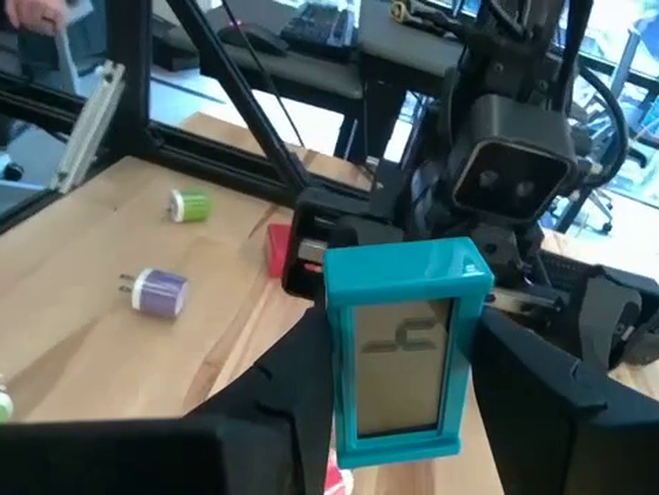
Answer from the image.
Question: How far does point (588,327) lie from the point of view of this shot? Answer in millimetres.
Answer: 185mm

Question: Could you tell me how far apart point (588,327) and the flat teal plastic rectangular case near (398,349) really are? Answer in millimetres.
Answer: 128mm

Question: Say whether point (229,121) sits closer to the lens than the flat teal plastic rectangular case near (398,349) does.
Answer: no

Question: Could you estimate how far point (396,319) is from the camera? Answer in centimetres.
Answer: 9.7cm

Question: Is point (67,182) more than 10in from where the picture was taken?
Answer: yes

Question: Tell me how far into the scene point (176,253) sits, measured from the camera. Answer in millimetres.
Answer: 447mm

